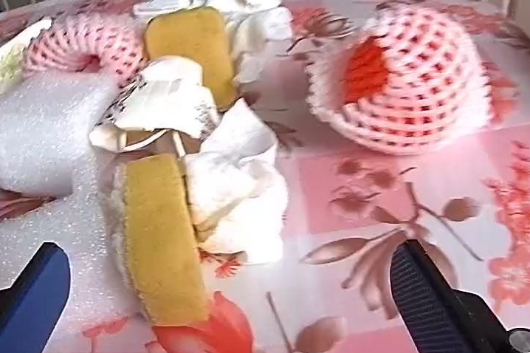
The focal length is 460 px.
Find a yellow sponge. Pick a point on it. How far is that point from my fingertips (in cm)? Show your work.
Where the fingertips would meet: at (235, 255), depth: about 12.9 cm
Yellow sponge: at (164, 273), depth: about 16.1 cm
Forward = object depth - fingertip depth = 16.1 - 12.9 = 3.2 cm
Right of the fingertips: about -2.6 cm
Down from the fingertips: about 1.6 cm
Straight-line distance = sqrt(forward^2 + right^2 + down^2) = sqrt(3.2^2 + (-2.6)^2 + 1.6^2) = 4.4 cm
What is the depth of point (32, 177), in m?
0.24
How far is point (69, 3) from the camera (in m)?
0.55
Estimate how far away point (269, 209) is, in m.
0.20
